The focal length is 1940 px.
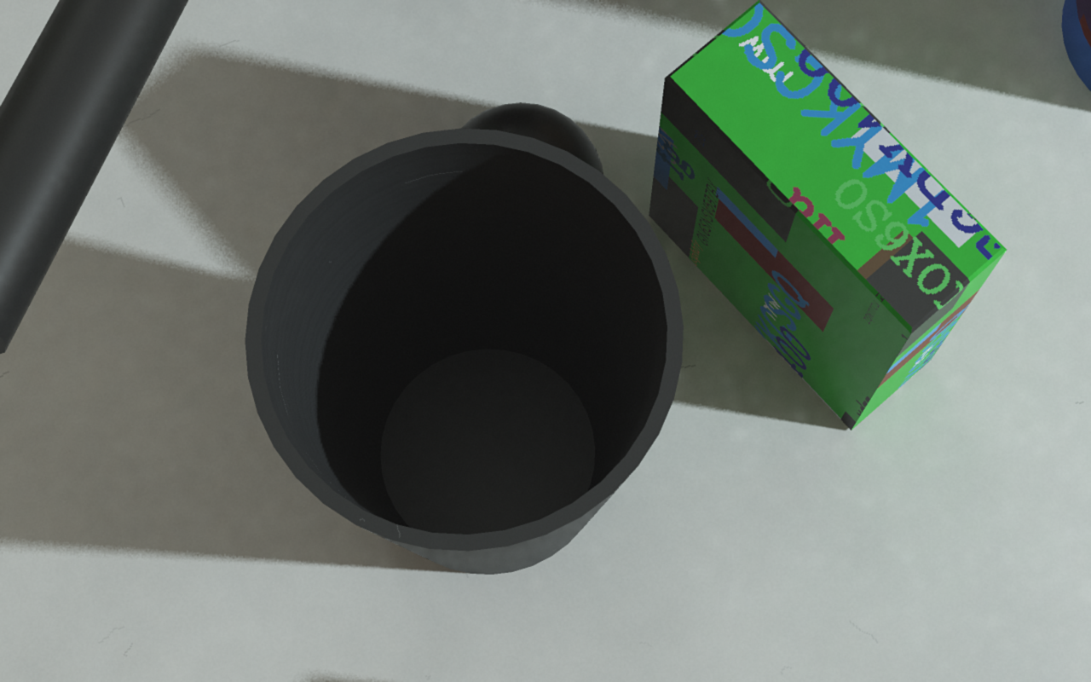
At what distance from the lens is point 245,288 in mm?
478

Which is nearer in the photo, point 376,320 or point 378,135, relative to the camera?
point 376,320

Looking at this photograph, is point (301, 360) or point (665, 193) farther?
point (665, 193)

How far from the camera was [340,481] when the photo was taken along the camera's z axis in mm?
388

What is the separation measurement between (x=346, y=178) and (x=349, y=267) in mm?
32

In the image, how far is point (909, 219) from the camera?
15.29 inches

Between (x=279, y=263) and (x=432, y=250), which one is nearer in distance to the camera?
(x=279, y=263)

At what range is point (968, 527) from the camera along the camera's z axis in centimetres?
45.9

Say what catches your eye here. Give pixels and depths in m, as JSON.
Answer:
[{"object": "box", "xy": [812, 215], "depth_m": 0.389}]

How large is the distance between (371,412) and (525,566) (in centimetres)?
5.0

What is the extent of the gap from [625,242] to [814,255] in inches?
1.82

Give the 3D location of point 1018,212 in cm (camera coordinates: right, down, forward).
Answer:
(11.7, -3.2, 48.0)

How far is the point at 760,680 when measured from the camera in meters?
0.451

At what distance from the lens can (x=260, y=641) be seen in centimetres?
45.4

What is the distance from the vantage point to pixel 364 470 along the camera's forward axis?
0.437m

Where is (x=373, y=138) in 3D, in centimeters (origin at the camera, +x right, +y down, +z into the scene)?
(-4.3, -5.1, 48.8)

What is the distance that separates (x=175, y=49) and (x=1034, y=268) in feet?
0.730

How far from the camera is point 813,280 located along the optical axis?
410 mm
